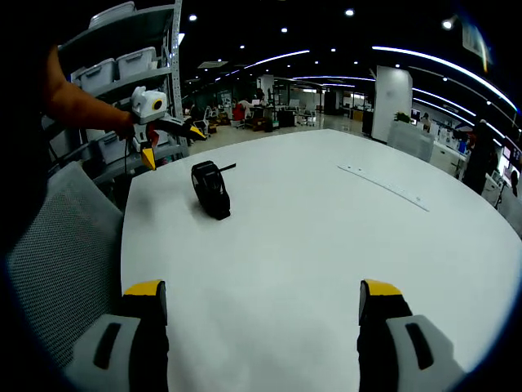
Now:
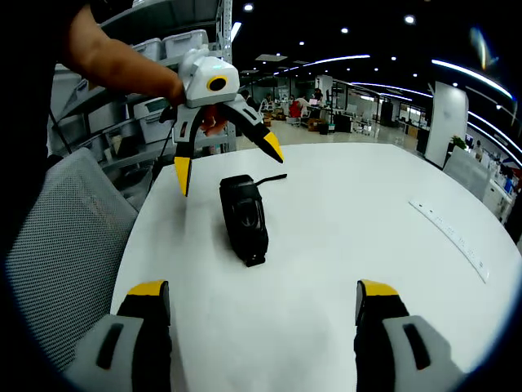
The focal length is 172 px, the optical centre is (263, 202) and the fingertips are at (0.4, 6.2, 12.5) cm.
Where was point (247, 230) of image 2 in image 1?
[216, 194]
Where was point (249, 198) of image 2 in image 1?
[213, 171]
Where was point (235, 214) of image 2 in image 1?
[206, 183]
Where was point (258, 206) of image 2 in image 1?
[220, 177]
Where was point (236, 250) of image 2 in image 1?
[209, 212]
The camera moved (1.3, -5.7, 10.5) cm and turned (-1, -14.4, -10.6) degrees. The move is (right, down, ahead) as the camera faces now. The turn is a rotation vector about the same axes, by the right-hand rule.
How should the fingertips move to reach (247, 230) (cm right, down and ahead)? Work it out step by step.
Same point in image 1: (216, 194)
Lens distortion: small
With the camera's turn undone = (216, 194) rotated by (1, 14.4, 10.6) degrees = (263, 187)
Disparity in y = 187 − 230 = -43 px
Pixels from centre = 187 − 202 = -15 px
Depth = (focal length × move down − pixels from centre × move ahead) ÷ disparity = (172 × (-5.7) − (-15) × 10.5) ÷ (-43) = (-980.4 − (-157.5)) ÷ (-43) = -822.9 ÷ (-43) = 19.1 cm
Right of the camera = (x − centre x) × depth ÷ focal length = (247 − 263) × 19.1 ÷ 172 = -1.8 cm
Down from the camera = (y − centre y) × depth ÷ focal length = (230 − 202) × 19.1 ÷ 172 = 3.1 cm
From the fingertips = (right, down, depth) − fingertips = (-1.8, 3.1, 19.1) − (0.4, 6.2, 12.5) = (-2.2, -3.1, 6.6) cm
Would the fingertips close on that exact spot? no
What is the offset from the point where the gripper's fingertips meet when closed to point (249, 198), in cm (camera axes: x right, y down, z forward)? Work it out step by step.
Same point in image 1: (213, 171)
Lens distortion: small
With the camera's turn undone = (213, 171) rotated by (1, 14.4, 10.6) degrees = (264, 165)
Disparity in y = 165 − 198 = -33 px
Pixels from centre = 165 − 202 = -37 px
Depth = (focal length × move down − pixels from centre × move ahead) ÷ disparity = (172 × (-5.7) − (-37) × 10.5) ÷ (-33) = (-980.4 − (-388.5)) ÷ (-33) = -591.9 ÷ (-33) = 17.9 cm
Right of the camera = (x − centre x) × depth ÷ focal length = (249 − 263) × 17.9 ÷ 172 = -1.5 cm
Down from the camera = (y − centre y) × depth ÷ focal length = (198 − 202) × 17.9 ÷ 172 = -0.4 cm
From the fingertips = (right, down, depth) − fingertips = (-1.5, -0.4, 17.9) − (0.4, 6.2, 12.5) = (-1.9, -6.6, 5.4) cm
Would the fingertips close on that exact spot? no
